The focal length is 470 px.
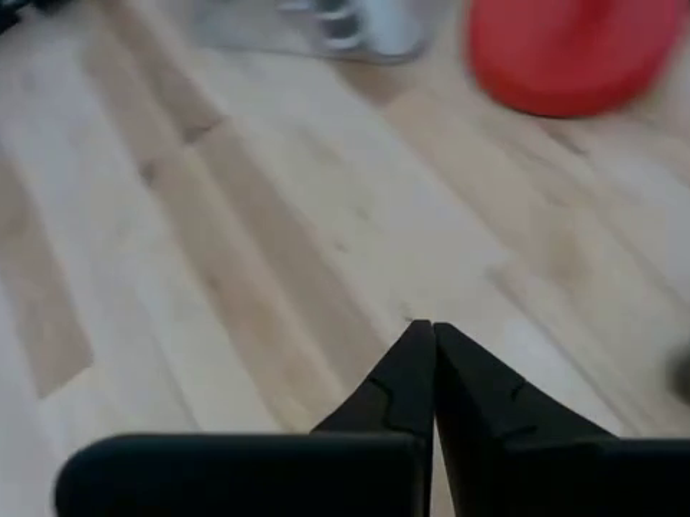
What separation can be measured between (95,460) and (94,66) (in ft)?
1.695

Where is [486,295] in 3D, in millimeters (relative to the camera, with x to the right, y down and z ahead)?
(86, 22, 276)

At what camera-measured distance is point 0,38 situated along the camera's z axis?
1.715 feet

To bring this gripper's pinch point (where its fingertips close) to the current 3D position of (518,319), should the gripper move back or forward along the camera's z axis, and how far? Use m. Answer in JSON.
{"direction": "forward", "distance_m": 0.158}

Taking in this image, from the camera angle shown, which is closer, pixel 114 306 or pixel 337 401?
pixel 337 401

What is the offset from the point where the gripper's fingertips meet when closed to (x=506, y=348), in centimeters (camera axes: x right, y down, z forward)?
(7.2, 3.3, 15.4)

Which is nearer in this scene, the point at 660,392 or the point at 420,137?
the point at 660,392

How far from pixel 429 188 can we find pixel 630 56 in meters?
0.152

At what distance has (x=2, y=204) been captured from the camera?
16.67 inches

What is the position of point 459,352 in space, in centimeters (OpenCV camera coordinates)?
(2.1, 1.8, 8.5)

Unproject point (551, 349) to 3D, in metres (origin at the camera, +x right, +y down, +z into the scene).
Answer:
(0.117, 0.052, 0.254)

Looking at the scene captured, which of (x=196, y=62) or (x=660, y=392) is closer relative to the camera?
(x=660, y=392)

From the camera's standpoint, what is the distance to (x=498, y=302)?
27.3cm

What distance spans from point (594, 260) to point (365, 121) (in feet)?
0.621

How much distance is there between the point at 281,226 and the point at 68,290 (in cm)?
17.1

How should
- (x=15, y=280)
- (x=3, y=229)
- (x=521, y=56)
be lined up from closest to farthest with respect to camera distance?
1. (x=521, y=56)
2. (x=15, y=280)
3. (x=3, y=229)

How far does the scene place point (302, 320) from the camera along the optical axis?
305 mm

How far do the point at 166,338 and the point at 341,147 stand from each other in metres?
0.182

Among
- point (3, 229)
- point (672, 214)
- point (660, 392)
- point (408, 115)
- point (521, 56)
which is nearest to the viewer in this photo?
point (660, 392)

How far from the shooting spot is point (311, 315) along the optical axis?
0.304 m

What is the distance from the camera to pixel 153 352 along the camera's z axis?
1.072 feet

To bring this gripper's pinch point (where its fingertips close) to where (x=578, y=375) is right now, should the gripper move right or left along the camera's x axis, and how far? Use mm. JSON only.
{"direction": "right", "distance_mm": 108}

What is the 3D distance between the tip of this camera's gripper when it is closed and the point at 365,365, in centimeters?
18.0

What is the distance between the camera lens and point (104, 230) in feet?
1.252

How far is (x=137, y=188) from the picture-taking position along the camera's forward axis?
38.8cm

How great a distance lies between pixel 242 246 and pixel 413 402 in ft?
0.941

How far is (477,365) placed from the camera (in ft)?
0.259
